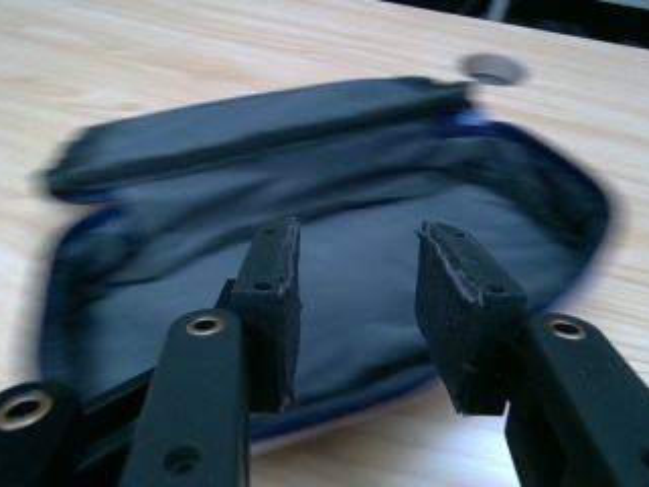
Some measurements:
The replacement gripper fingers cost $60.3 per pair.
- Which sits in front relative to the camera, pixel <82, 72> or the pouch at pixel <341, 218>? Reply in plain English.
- The closer one is the pouch at pixel <341, 218>.
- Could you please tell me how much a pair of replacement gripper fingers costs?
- A pair of replacement gripper fingers costs $60.3.
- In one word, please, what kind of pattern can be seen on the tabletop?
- Woodgrain
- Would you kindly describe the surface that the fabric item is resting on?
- It is resting on a light-coloured wooden table.
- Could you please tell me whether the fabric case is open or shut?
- It is open
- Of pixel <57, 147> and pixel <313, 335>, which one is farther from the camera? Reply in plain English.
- The more distant is pixel <57, 147>.
